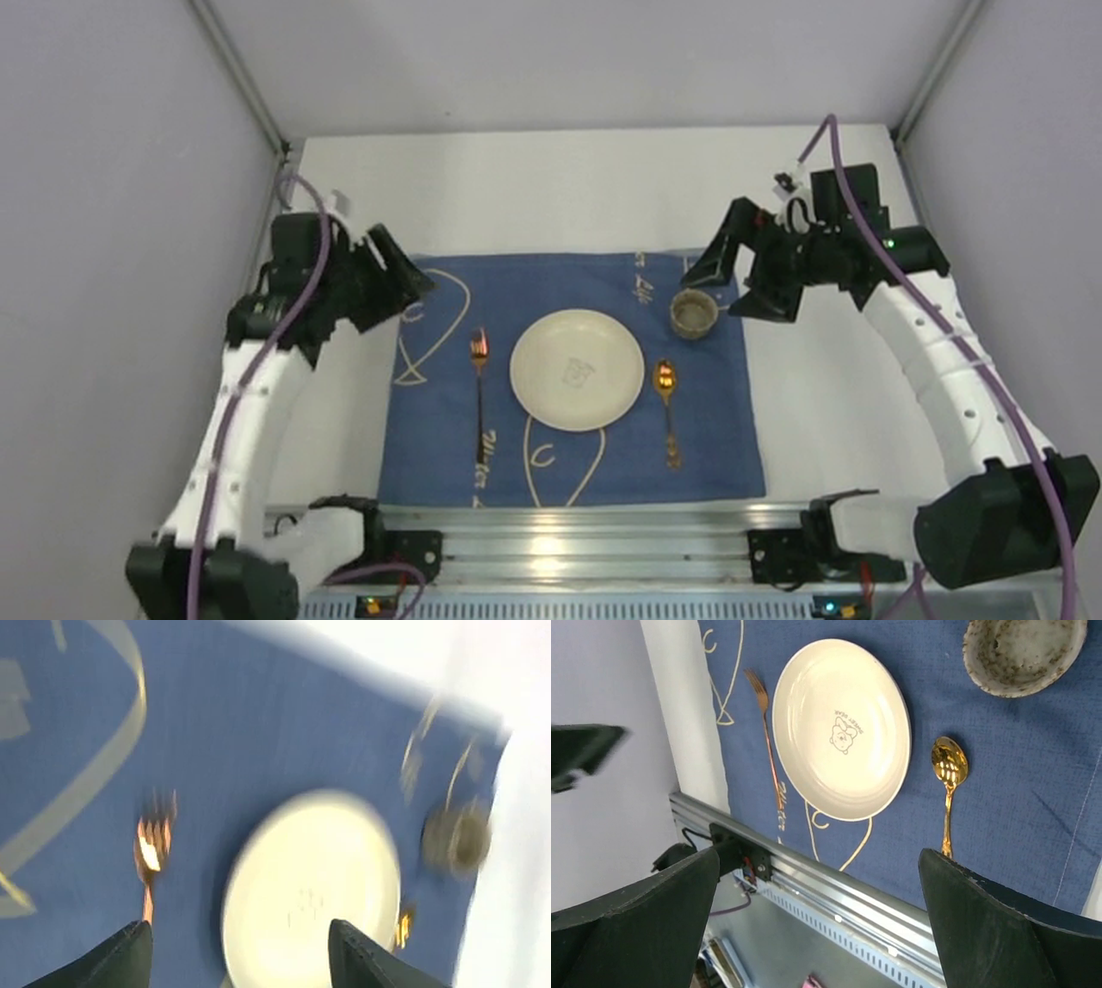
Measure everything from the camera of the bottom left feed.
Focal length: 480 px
what's the side-to-side gap from the fingers to the fork seen at (150, 853)

Left by 63 millimetres

What is the depth gap between the gripper fingertips and the fork seen at (150, 853), along the approach direction only?

About 148 millimetres

How far laterally do the gripper fingers have to travel to be aligned with the round cream plate seen at (312, 906)?

Right by 67 millimetres

Tell me how much farther the gripper must advance to line up with the round cream plate seen at (312, 906).

About 172 millimetres

